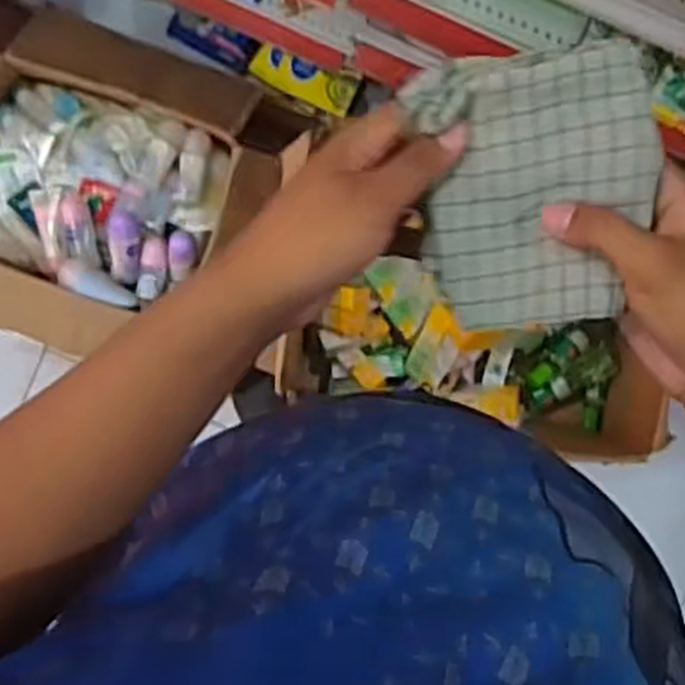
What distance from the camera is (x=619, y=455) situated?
110.4cm

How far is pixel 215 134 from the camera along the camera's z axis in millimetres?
1224

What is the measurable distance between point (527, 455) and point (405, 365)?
57.4 cm

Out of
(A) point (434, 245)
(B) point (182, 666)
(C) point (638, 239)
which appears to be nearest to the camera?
(B) point (182, 666)

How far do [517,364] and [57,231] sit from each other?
658mm

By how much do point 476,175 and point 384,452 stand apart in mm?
157

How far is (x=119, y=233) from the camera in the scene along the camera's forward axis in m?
1.205

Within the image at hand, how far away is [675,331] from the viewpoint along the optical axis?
0.414 meters

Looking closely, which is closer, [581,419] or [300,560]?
[300,560]

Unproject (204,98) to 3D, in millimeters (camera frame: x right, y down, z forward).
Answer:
(-189, -335, 1219)

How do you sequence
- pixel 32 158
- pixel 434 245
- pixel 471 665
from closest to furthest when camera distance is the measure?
1. pixel 471 665
2. pixel 434 245
3. pixel 32 158

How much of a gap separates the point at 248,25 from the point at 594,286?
34.46 inches

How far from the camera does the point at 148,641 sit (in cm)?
32.6

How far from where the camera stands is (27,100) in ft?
4.071

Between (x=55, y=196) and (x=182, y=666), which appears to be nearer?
(x=182, y=666)

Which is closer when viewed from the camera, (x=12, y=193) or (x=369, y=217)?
(x=369, y=217)

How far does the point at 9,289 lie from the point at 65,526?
3.040 ft

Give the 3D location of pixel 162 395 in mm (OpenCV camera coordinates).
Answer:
(-88, 26, 437)

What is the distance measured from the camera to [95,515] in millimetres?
447

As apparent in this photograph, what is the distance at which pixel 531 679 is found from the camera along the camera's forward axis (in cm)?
36.6

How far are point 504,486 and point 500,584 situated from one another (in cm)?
7.4

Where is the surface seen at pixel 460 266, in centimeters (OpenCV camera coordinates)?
(6.2, -4.0, 46.5)

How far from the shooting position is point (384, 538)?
0.403 metres
